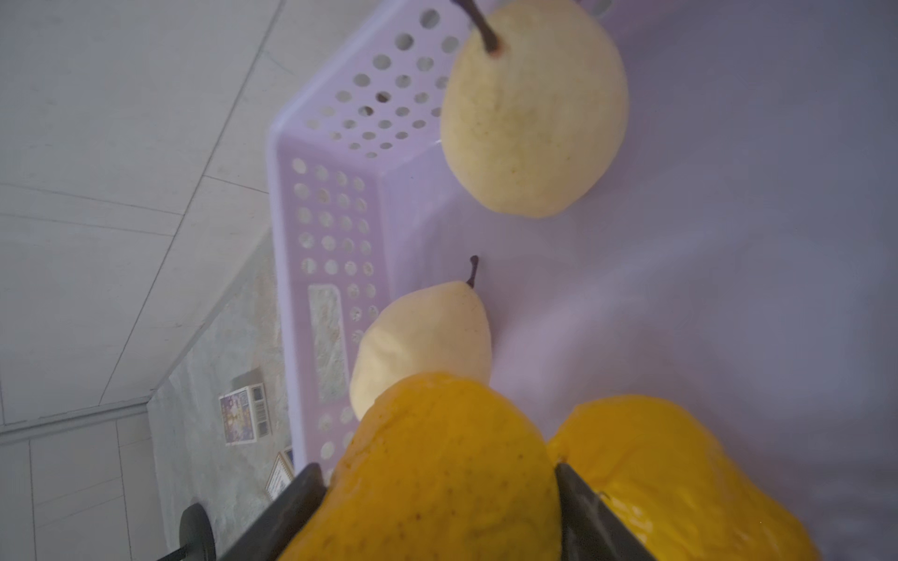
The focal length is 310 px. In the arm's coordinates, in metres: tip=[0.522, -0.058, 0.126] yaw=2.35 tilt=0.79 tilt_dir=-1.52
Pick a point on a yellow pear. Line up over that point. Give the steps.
Yellow pear: at (444, 487)
Spot straight below the gripper: (548, 397)
Gap right in the picture ≈ 0.018 m (as if seen from straight overhead; perspective puts the point's pixel left of the landing spot)
Gap up in the picture ≈ 0.011 m (as if seen from straight overhead; perspective puts the point's pixel below the landing spot)
Picture right, in the arm's axes = (cos(yaw), sin(yaw)) = (cos(2.35), sin(2.35)) = (-0.703, 0.711)
Picture up, in the arm's axes = (-sin(yaw), cos(yaw)) = (-0.711, -0.703)
Move = gap right · picture right + gap up · picture up = 0.018 · (-0.703, 0.711) + 0.011 · (-0.711, -0.703) = (-0.020, 0.005) m
Goal = tip + move = (0.522, -0.058) + (-0.020, 0.005) = (0.502, -0.053) m
Distance to move = √((-0.020)² + 0.005²) = 0.021 m
Lined up before the move (within 0.02 m)? 0.021 ≥ 0.02, so no
